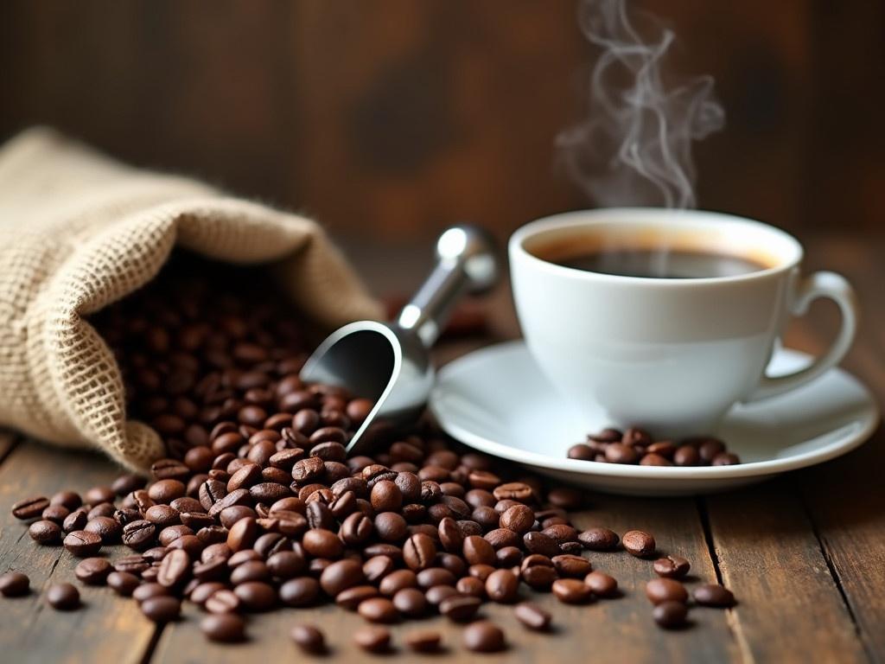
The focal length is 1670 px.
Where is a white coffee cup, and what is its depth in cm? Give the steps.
Position in the image: (665, 317)
Endpoints: (517, 306), (854, 330)
Size in the image = √((854 − 517)² + (330 − 306)²) = 338 px
Physical size ≈ 11.0 cm
Depth = focal length × physical size / size in the image = 1670 × 11.0 / 338 = 54.3 cm
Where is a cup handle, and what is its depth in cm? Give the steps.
Position in the image: (838, 345)
Endpoints: (782, 393), (844, 277)
Size in the image = √((844 − 782)² + (393 − 277)²) = 132 px
Physical size ≈ 4.4 cm
Depth = focal length × physical size / size in the image = 1670 × 4.4 / 132 = 55.7 cm
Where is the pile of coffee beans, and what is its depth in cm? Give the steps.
Position in the image: (650, 450)
Endpoints: (568, 448), (736, 455)
Size in the image = √((736 − 568)² + (455 − 448)²) = 168 px
Physical size ≈ 5.4 cm
Depth = focal length × physical size / size in the image = 1670 × 5.4 / 168 = 53.7 cm
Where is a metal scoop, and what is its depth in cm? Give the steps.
Position in the image: (404, 339)
Endpoints: (346, 447), (487, 234)
Size in the image = √((487 − 346)² + (447 − 234)²) = 255 px
Physical size ≈ 8.8 cm
Depth = focal length × physical size / size in the image = 1670 × 8.8 / 255 = 57.6 cm
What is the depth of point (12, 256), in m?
0.555
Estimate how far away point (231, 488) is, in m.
0.510
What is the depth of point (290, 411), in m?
0.552
